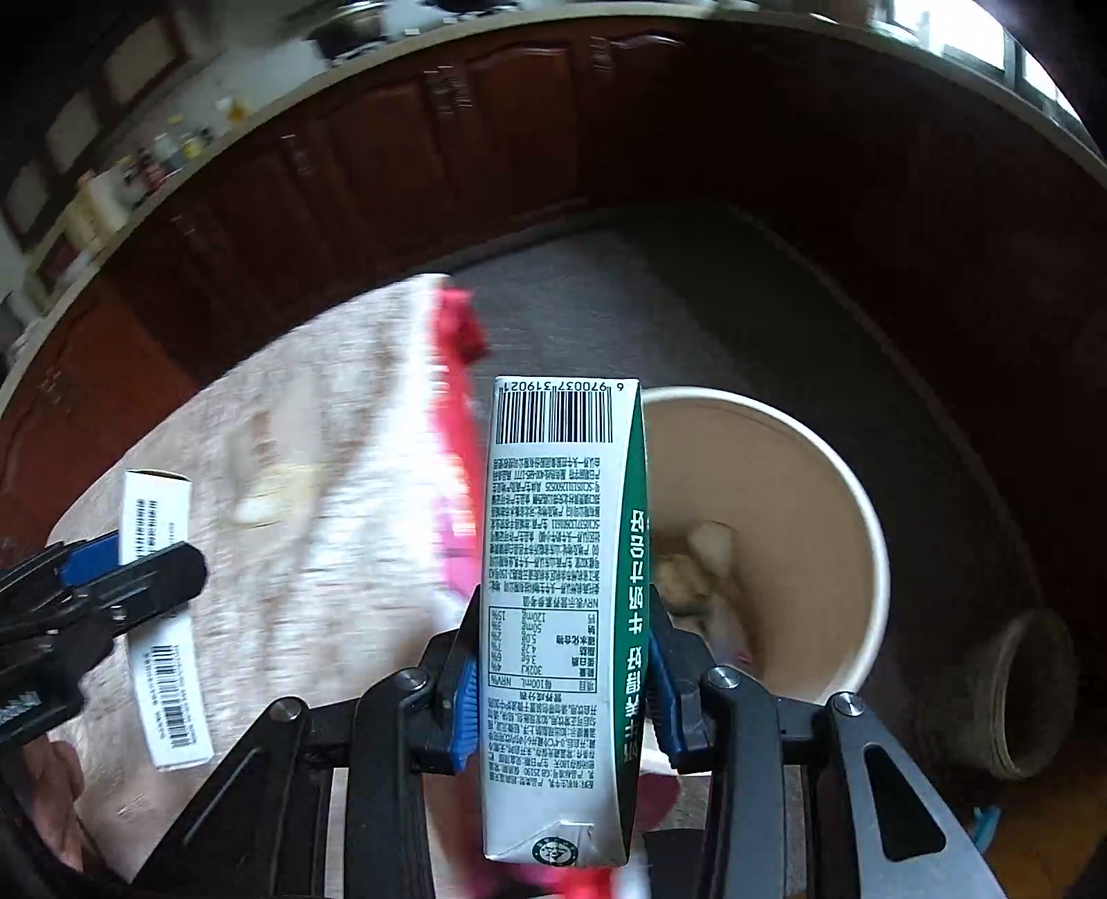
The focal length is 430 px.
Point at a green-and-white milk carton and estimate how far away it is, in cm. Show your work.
Pixel: (564, 609)
Endpoints: (480, 622), (650, 625)
Apparent size = sqrt((650 - 480)^2 + (625 - 622)^2) = 170 px
Actual size ≈ 3.6 cm
Distance from the camera = focal length * actual size / apparent size = 430 * 3.6 / 170 = 9.1 cm
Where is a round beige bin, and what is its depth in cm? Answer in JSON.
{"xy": [782, 547], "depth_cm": 36.2}
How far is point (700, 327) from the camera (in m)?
0.965
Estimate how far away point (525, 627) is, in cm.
8.4
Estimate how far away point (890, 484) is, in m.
0.693
